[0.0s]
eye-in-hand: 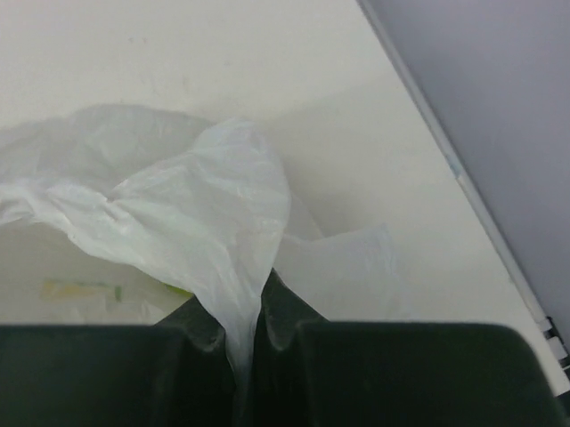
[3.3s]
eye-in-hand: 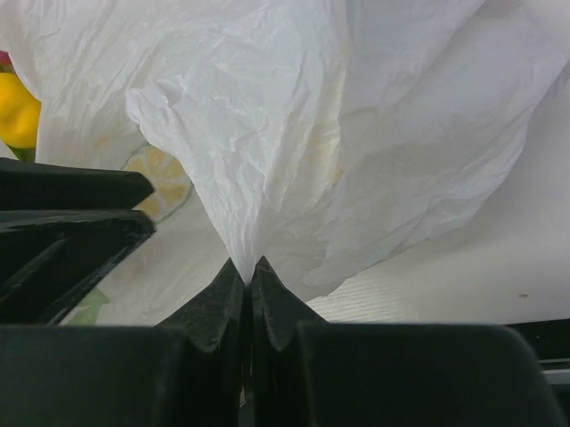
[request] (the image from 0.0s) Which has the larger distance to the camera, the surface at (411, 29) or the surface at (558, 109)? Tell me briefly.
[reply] The surface at (411, 29).
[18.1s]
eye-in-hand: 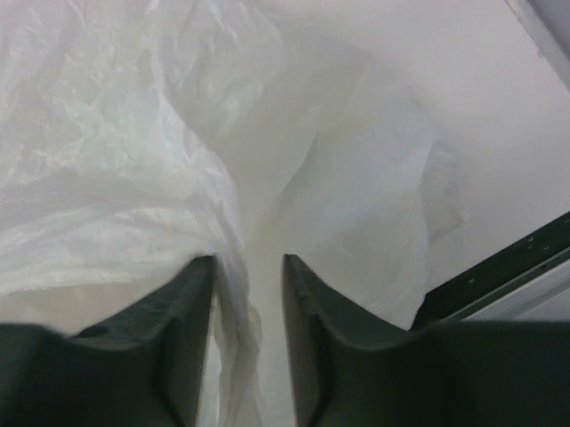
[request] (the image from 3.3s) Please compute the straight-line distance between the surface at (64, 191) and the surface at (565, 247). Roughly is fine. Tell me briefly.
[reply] I get 312 millimetres.
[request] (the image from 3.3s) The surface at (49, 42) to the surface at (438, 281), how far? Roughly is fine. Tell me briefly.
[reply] Close to 324 millimetres.
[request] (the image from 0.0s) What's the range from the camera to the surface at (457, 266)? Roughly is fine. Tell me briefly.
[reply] Roughly 414 millimetres.
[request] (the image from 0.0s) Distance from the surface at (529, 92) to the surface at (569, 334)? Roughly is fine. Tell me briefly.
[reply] Best guess: 250 millimetres.
